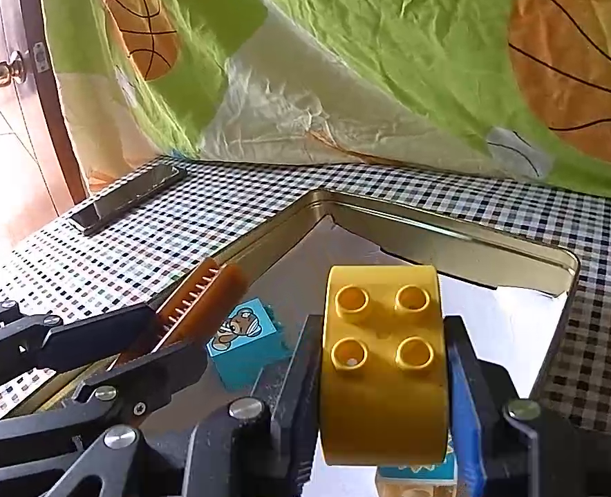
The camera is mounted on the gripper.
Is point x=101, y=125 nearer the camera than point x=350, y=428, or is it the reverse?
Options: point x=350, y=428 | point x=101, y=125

point x=350, y=428

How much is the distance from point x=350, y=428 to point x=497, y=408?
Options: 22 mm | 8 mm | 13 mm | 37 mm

37 mm

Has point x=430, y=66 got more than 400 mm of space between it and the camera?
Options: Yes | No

No

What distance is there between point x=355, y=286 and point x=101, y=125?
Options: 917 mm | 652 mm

652 mm

